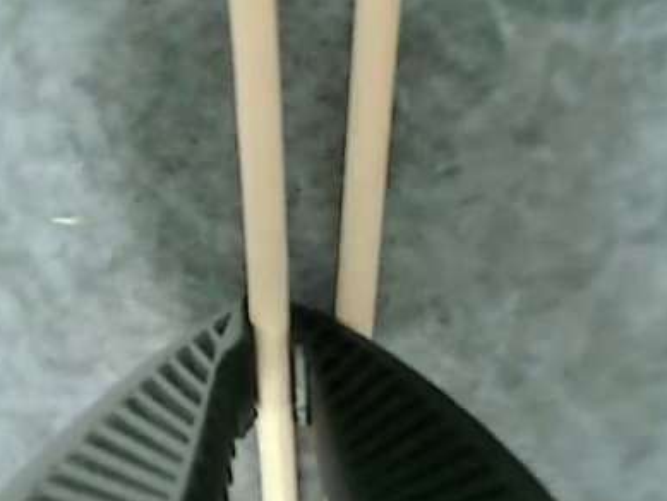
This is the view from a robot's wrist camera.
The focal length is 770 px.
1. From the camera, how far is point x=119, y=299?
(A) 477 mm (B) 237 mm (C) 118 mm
C
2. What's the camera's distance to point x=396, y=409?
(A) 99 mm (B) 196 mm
A
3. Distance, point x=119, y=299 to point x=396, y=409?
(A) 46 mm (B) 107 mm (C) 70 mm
A
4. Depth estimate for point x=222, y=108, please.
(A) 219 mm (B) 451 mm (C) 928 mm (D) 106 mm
D
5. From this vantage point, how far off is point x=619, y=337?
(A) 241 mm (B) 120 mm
B
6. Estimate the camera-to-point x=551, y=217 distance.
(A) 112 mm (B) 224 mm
A
